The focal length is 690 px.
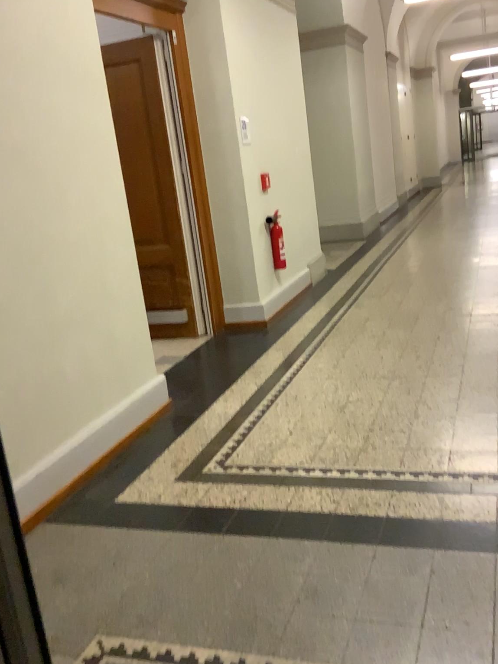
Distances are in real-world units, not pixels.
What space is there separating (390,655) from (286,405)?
215 cm

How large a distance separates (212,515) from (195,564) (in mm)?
348

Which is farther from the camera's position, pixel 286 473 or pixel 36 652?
pixel 286 473

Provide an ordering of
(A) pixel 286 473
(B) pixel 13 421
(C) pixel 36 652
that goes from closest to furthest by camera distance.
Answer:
(C) pixel 36 652 → (B) pixel 13 421 → (A) pixel 286 473

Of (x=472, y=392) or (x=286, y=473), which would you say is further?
(x=472, y=392)

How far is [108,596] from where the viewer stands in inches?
95.5

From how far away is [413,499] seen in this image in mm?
2795

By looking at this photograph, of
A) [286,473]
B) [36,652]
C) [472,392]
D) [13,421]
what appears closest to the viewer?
[36,652]

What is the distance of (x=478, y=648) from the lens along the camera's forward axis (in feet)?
6.39

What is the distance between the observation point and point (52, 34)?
327cm

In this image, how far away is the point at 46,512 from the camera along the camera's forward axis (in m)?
3.06

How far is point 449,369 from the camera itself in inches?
168

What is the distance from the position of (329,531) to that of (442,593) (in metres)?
0.56

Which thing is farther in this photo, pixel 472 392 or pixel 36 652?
pixel 472 392

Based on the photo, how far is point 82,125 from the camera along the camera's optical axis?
3471 mm

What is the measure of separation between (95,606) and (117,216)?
211cm

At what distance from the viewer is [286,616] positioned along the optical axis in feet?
7.23

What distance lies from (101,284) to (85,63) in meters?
1.13

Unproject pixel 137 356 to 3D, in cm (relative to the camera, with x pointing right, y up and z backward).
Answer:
(-63, -14, -393)

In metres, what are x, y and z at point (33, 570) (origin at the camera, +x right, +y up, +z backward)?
(-0.81, -0.89, -2.65)

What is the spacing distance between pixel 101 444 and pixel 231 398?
3.33 ft

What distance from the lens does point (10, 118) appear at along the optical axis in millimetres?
2948

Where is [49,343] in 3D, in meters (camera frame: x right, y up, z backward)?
(-0.90, -0.05, -3.16)
